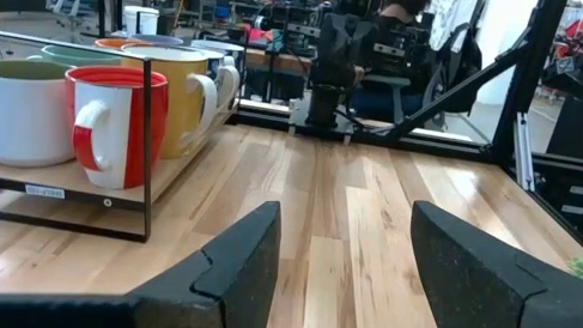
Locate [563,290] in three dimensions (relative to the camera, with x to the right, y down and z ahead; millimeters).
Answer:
(43, 20, 59)

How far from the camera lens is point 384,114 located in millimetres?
2271

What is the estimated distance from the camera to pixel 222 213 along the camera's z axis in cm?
45.8

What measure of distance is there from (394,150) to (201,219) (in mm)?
440

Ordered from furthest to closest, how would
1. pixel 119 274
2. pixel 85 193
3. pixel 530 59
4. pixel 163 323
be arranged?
pixel 530 59 > pixel 85 193 > pixel 119 274 > pixel 163 323

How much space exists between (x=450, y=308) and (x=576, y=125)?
325.8cm

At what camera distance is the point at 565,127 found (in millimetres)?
2731

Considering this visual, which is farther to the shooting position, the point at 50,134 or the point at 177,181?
the point at 177,181

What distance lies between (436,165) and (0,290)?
632 mm

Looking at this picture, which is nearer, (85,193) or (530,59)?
(85,193)

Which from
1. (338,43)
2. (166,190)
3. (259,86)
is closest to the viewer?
(166,190)

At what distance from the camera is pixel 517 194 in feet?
2.043

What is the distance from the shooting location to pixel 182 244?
0.394m

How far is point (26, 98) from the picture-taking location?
0.368 m

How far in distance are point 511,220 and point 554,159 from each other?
336mm

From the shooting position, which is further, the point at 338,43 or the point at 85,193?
the point at 338,43

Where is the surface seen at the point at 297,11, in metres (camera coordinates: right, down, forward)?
(0.028, -0.671, 1.681)

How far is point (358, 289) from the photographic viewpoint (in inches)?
14.33

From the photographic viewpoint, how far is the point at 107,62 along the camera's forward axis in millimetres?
455

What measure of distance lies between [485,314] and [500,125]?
2.484 ft

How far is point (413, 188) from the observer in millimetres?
594

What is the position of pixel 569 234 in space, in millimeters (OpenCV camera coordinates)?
(389, 98, 518)

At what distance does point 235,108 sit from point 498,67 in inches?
19.27
